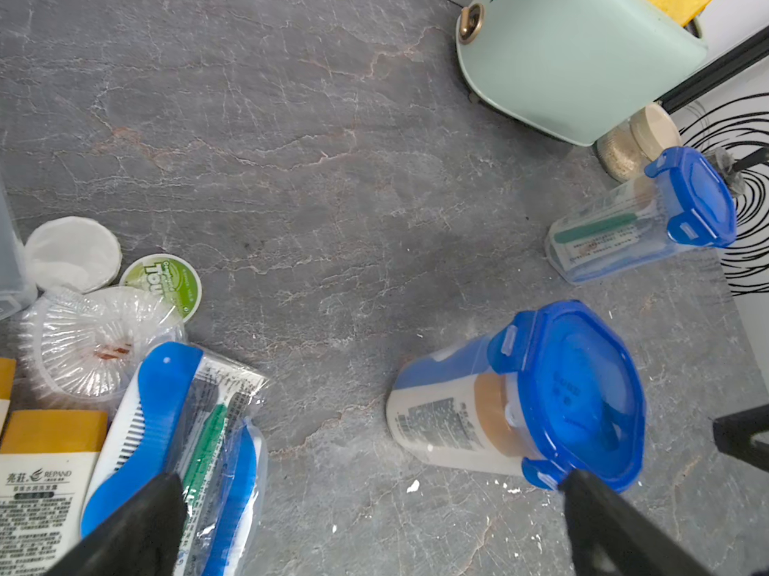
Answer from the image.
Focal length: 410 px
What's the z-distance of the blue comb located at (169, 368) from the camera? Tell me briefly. Looks like 22.7 centimetres.
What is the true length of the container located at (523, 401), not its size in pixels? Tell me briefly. I make the container located at (523, 401) about 15.3 centimetres.
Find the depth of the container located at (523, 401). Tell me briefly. That's 18.7 centimetres.
